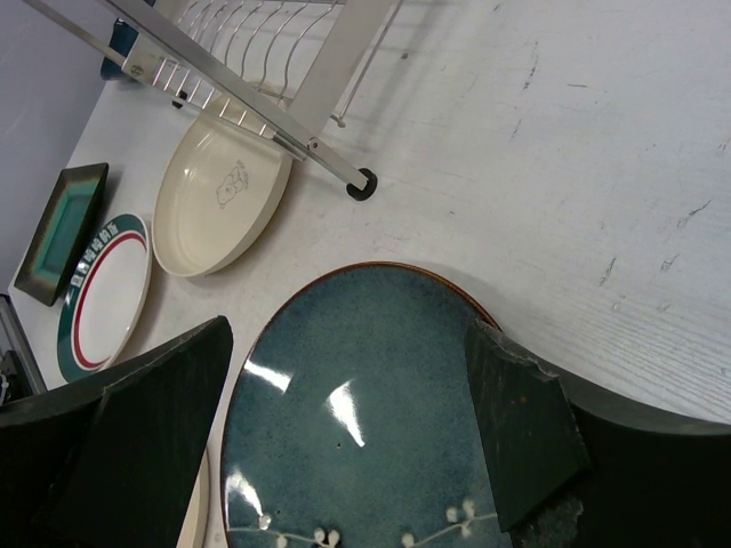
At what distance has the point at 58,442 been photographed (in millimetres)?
66

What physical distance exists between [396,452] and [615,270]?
0.146 metres

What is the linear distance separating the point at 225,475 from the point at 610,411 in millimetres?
278

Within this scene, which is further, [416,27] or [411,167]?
[416,27]

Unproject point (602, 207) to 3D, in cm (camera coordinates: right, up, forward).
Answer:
(11.9, 3.7, 22.3)

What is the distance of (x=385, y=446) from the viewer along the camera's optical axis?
249 mm

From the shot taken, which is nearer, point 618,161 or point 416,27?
point 618,161

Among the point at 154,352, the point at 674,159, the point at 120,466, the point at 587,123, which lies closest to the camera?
the point at 120,466

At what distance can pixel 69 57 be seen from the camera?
0.798m

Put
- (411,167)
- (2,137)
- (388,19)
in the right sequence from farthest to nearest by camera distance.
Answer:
(2,137)
(388,19)
(411,167)

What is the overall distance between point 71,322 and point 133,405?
55.9cm

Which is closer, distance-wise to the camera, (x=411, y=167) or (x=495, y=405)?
(x=495, y=405)

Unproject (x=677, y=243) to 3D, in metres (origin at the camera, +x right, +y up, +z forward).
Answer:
(0.140, 0.017, 0.199)

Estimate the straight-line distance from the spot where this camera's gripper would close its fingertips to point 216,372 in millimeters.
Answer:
43

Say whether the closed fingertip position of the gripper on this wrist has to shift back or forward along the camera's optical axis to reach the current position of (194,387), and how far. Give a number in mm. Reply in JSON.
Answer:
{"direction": "back", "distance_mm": 32}

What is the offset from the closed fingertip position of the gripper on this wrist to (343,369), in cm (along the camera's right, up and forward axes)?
(-0.8, -3.9, 13.1)

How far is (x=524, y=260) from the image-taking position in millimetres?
240

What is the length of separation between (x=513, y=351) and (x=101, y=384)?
94mm

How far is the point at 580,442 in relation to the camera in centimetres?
7.1

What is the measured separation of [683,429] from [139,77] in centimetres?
61.7

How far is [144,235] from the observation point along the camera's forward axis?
1.621 ft

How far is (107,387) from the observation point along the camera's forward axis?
0.284 ft

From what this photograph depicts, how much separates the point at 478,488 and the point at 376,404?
0.074 metres

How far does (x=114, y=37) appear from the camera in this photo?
2.494ft

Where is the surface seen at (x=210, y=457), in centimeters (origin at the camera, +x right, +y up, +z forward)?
(-12.0, -13.7, 34.4)

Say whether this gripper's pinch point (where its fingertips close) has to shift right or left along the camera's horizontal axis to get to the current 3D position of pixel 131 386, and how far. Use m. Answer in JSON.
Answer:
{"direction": "left", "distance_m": 0.040}

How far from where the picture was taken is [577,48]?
257mm
